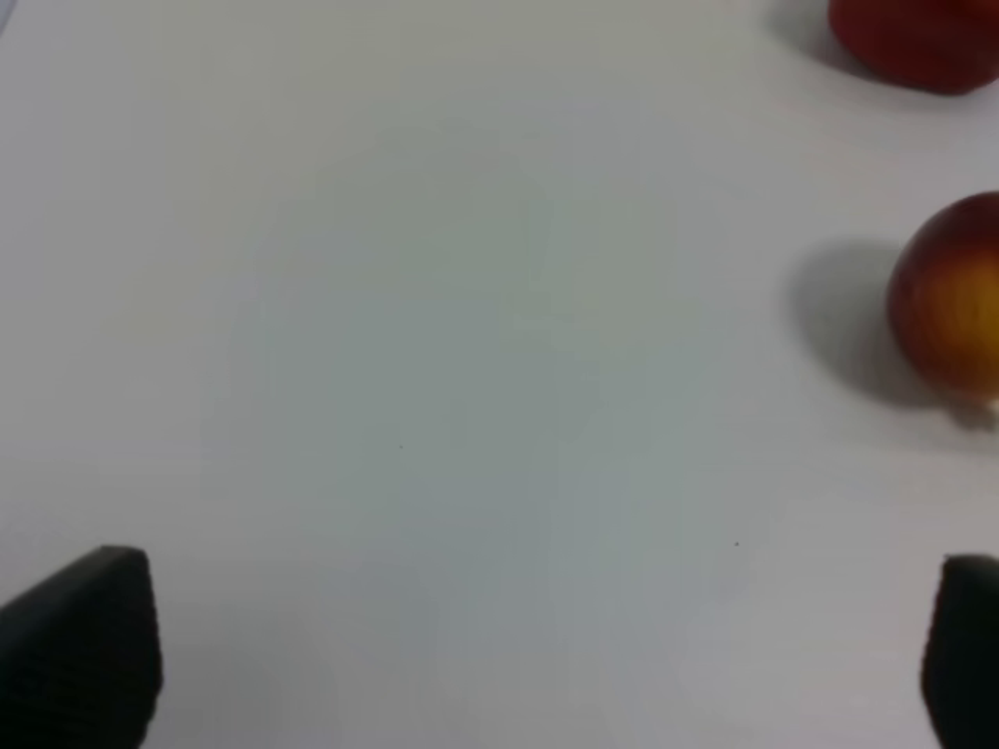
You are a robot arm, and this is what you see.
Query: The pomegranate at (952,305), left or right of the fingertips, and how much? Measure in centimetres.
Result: Taken left-right from the claw, the pomegranate at (952,305) is located 16.3 centimetres right.
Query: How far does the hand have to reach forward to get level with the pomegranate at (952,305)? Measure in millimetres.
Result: In the pointing direction, the distance still to close between the jaws and the pomegranate at (952,305) is 234 millimetres.
